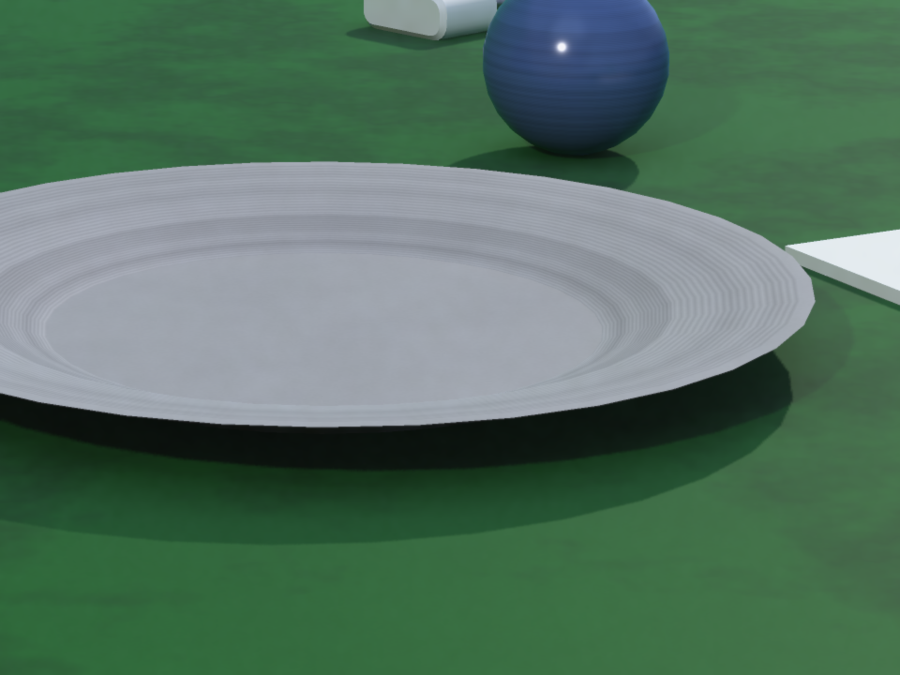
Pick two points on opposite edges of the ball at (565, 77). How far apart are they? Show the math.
Actual size ≈ 5.0 cm
Edge pixels: (484, 77), (667, 77)
Size in the image = 667 − 484 = 183 px
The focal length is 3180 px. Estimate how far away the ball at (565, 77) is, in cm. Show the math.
Distance = focal length × actual size / size in the image = 3180 × 5.0 / 183 = 86.9 cm
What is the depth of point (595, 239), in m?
0.74
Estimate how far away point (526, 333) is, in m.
0.69
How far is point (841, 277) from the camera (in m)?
0.75
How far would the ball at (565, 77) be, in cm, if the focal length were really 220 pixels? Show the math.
Distance = focal length × actual size / size in the image = 220 × 5.0 / 183 = 6.0 cm
